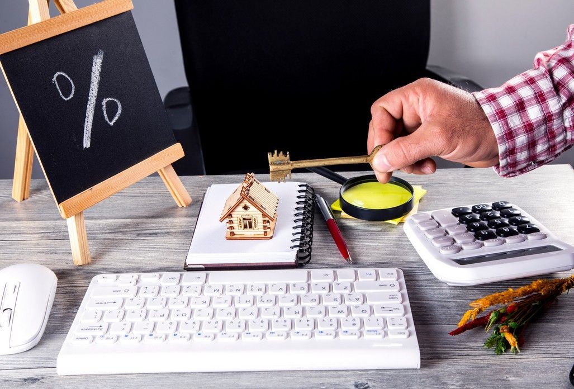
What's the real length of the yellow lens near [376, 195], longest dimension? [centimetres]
7.6
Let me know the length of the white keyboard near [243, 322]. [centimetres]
29.7
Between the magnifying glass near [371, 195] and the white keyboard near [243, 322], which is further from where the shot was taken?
magnifying glass
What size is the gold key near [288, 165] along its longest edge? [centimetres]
11.4
